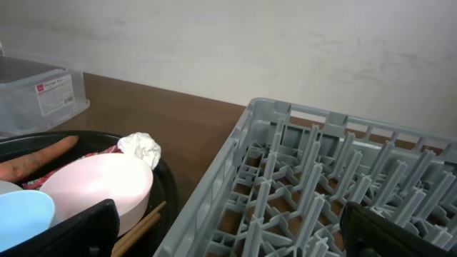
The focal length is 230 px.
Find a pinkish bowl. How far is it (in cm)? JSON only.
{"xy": [108, 175], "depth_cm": 31.5}
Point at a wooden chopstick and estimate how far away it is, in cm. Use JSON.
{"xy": [131, 238], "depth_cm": 25.0}
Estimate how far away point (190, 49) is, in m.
0.627
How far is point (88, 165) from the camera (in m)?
0.302
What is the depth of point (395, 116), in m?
0.549
